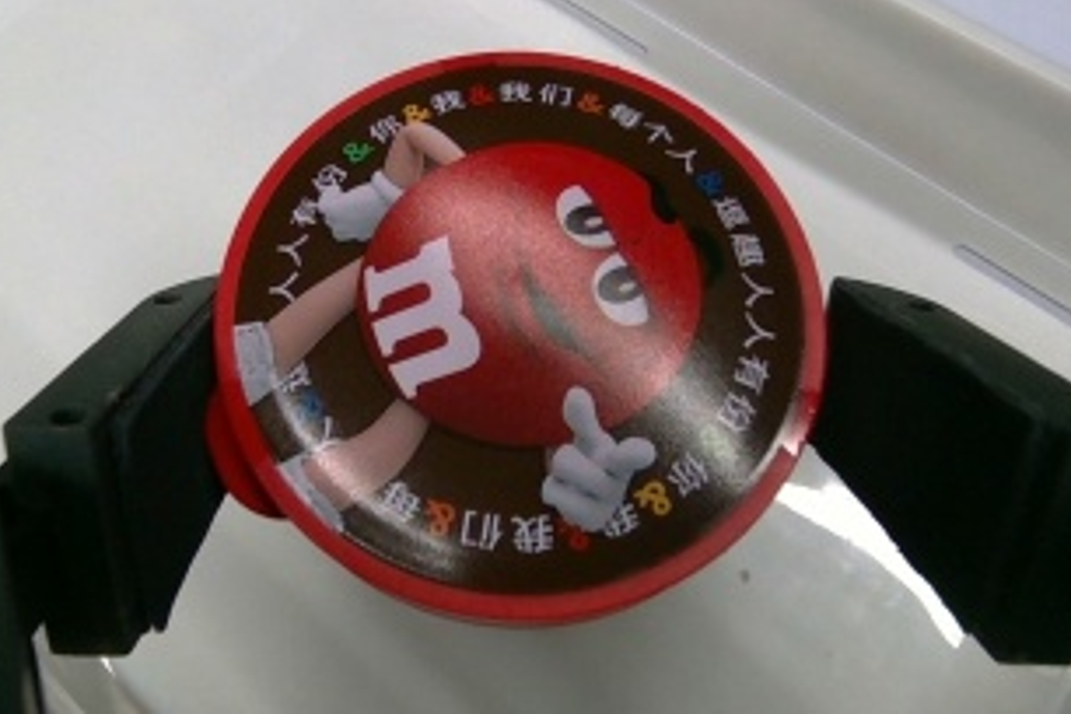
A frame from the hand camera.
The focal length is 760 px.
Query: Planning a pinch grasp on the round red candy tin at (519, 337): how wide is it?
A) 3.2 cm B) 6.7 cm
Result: B
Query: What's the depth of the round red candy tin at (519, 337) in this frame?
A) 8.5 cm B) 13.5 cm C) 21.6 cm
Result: A
